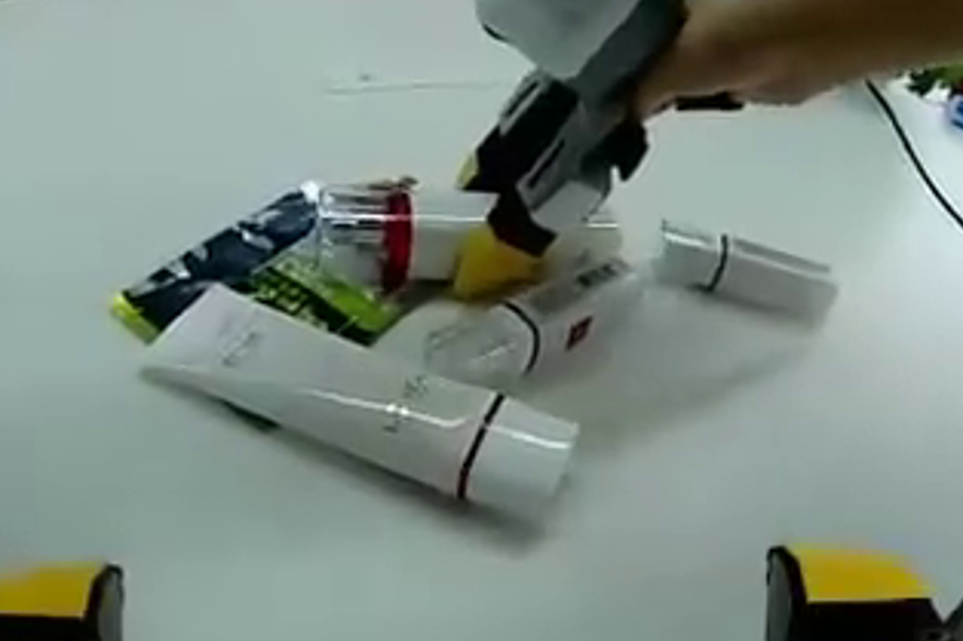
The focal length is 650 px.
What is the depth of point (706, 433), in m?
0.282
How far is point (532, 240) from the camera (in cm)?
30.4
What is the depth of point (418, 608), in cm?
20.3
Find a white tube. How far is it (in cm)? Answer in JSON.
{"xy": [470, 443], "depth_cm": 23.2}
